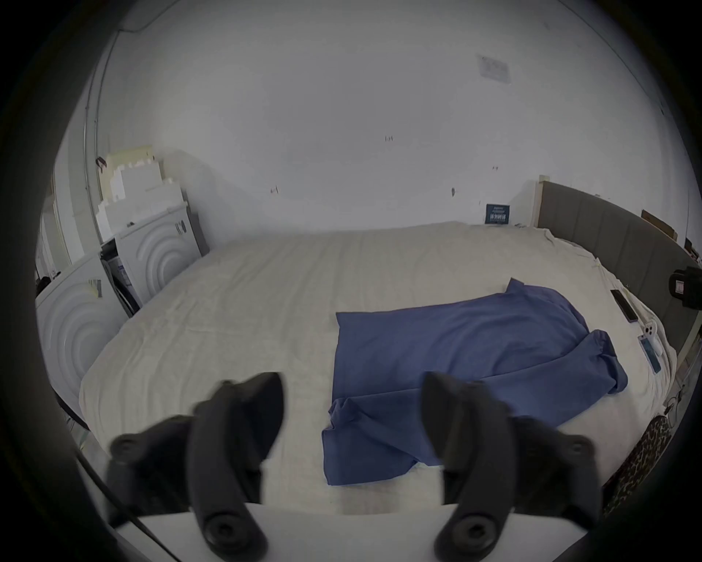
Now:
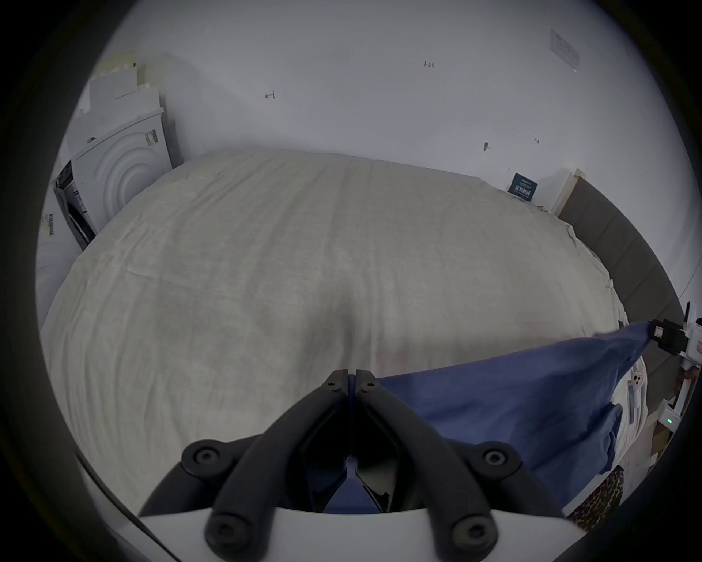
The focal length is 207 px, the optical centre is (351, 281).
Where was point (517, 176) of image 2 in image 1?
[488, 206]
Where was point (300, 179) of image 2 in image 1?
[309, 259]
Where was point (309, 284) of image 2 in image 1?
[322, 325]
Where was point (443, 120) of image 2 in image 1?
[412, 183]
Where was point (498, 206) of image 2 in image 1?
[470, 240]
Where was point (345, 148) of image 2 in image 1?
[341, 225]
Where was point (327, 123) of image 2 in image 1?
[322, 208]
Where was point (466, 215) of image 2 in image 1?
[438, 257]
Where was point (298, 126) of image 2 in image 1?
[300, 213]
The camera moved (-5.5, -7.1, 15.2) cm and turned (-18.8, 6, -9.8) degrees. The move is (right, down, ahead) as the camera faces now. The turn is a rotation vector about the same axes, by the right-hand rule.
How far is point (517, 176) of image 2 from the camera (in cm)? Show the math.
In image 1: (488, 206)
Lens distortion: too large to triangulate
Depth by eye ≈ 73.8 cm
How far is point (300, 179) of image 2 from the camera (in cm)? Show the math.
In image 1: (309, 259)
Lens distortion: too large to triangulate
Depth by eye ≈ 52.3 cm
